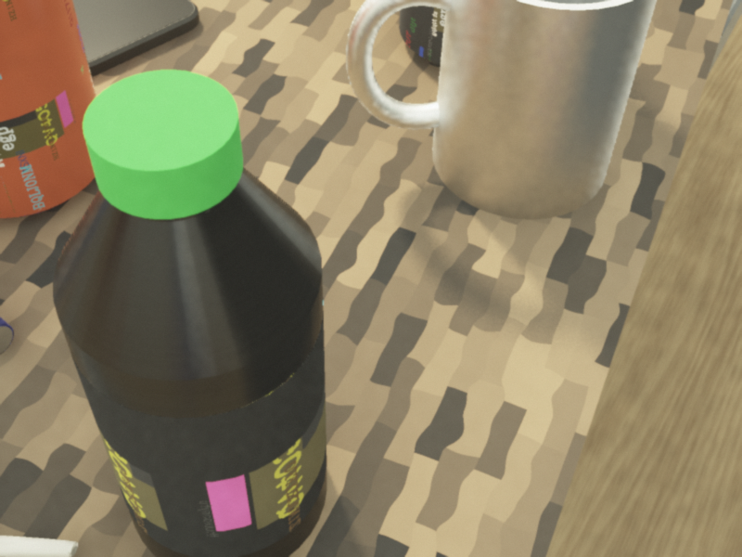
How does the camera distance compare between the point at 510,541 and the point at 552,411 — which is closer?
the point at 510,541

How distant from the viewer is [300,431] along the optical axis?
0.800ft

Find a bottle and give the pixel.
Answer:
(197, 326)

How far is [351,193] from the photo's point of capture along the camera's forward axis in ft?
1.27

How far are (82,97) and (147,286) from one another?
18.5cm

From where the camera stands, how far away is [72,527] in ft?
0.96

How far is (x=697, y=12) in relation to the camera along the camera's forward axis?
47.5cm

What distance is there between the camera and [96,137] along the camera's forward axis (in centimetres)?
18.4

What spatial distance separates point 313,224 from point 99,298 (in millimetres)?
180

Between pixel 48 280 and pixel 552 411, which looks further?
pixel 48 280

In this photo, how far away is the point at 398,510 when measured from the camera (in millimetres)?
298

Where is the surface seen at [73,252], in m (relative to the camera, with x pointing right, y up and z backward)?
(-0.065, 0.006, -0.210)

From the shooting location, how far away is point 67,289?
21.0 cm

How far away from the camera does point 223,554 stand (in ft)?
0.88

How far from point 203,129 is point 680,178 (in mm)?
1355

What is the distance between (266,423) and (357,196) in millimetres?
174

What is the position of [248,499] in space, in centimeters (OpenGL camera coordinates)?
(-3.2, -5.7, -24.9)

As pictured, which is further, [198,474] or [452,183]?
[452,183]
